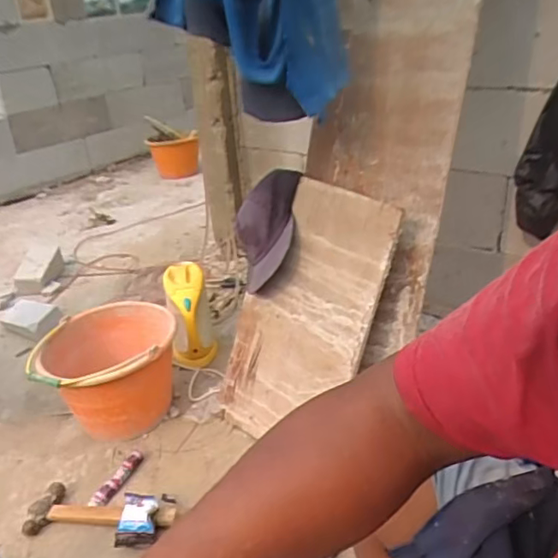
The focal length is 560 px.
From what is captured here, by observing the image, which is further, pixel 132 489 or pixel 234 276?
pixel 234 276

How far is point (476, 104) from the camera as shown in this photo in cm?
116.3

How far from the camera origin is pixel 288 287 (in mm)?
1165

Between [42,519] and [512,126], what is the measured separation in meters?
1.303

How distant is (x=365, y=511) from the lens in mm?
352

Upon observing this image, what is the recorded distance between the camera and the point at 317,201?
1088mm

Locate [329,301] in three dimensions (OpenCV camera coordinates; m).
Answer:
(0.100, 0.045, 1.095)

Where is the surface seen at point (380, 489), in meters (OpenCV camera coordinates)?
(0.064, 0.134, 0.353)

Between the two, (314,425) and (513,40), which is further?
(513,40)

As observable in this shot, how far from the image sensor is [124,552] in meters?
1.023

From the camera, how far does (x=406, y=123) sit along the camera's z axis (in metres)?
1.038

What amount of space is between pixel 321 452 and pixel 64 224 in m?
2.672

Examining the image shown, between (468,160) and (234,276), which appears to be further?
(234,276)

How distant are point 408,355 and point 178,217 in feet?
7.588

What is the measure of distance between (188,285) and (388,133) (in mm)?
656

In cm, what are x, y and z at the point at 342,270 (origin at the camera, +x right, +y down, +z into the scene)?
(12.3, -1.6, 107.3)

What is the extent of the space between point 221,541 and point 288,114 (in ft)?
2.527

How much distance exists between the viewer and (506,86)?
120.7cm

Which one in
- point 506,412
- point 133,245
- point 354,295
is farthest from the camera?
point 133,245

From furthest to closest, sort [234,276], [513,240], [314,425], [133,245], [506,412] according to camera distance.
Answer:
1. [133,245]
2. [234,276]
3. [513,240]
4. [314,425]
5. [506,412]

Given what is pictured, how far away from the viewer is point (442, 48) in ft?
3.244

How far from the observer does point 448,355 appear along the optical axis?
13.28 inches

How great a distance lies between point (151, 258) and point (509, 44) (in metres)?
1.468
